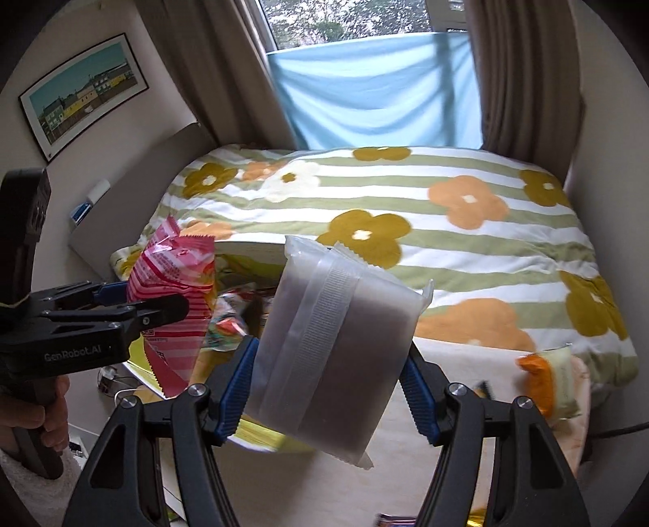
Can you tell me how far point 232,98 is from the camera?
1155mm

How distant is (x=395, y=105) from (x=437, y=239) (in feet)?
3.007

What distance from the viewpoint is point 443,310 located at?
517 mm

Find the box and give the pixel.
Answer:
[259, 437]

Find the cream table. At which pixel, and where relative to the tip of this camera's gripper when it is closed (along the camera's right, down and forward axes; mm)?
(283, 487), offset (-57, 252, 118)

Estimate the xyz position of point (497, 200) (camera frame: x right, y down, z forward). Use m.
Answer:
(0.610, -0.274, 0.694)

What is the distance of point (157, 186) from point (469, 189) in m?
1.509

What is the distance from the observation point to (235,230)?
3.055ft

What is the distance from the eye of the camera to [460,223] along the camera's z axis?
0.683 meters

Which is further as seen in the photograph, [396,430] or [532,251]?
[532,251]

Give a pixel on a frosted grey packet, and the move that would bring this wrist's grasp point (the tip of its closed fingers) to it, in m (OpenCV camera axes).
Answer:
[336,357], offset (0.004, -0.004, -0.033)

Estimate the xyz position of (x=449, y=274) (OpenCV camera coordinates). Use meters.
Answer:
(0.329, -0.007, 0.600)

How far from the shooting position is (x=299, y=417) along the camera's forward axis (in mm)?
94

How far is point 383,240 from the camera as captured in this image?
718 millimetres

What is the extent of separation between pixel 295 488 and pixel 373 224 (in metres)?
0.717

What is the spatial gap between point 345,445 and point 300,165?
1.156 m

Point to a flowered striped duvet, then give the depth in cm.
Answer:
(446,226), 69.1 cm

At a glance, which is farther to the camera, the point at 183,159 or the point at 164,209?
the point at 183,159

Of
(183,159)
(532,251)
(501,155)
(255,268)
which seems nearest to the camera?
(255,268)

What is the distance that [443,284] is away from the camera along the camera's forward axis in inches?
23.11

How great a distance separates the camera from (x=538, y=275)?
49.1 cm
